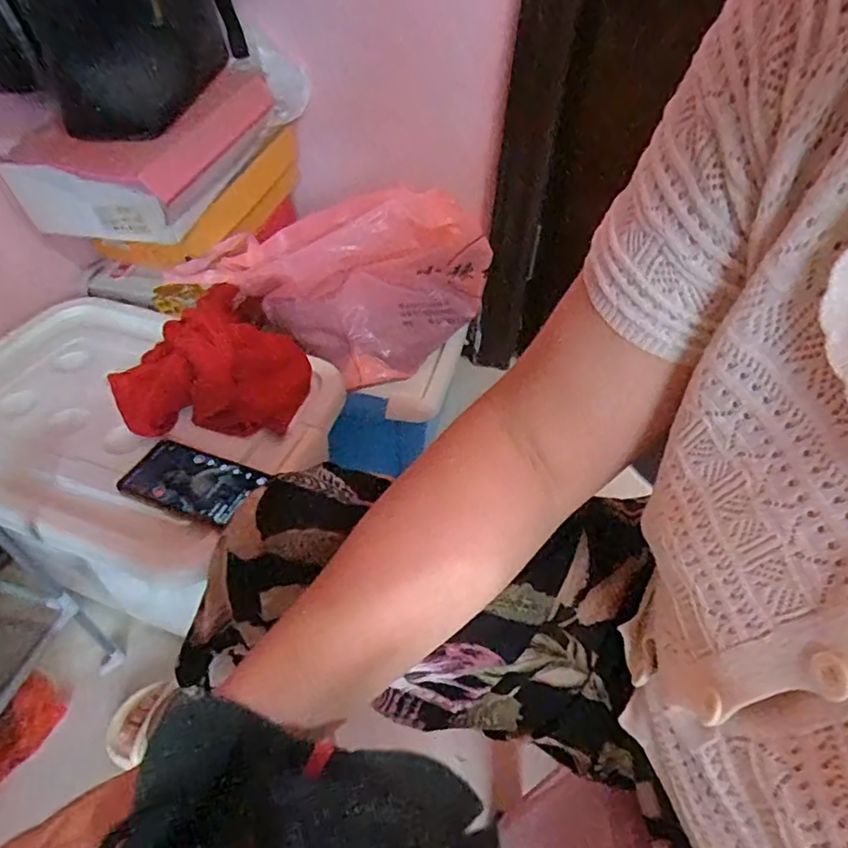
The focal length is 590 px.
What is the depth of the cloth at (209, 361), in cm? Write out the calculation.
Endpoints: (107, 376), (311, 376)
True size ≈ 23.9 cm
Size in pixels = 311 - 107 = 204 px
Depth = focal length × true size / size in pixels = 590 × 23.9 / 204 = 69.1 cm
